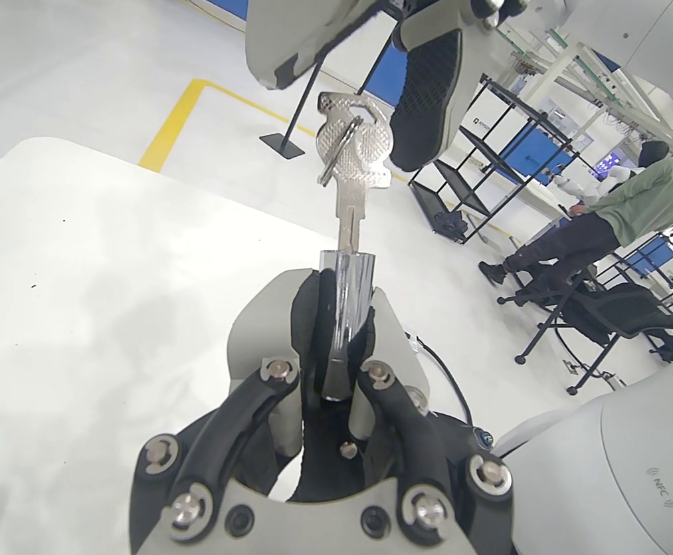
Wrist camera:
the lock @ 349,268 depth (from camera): 0.10 m
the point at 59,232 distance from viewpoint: 0.36 m
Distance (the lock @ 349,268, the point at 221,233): 0.46 m
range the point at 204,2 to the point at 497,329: 5.12 m
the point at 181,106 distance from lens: 2.09 m
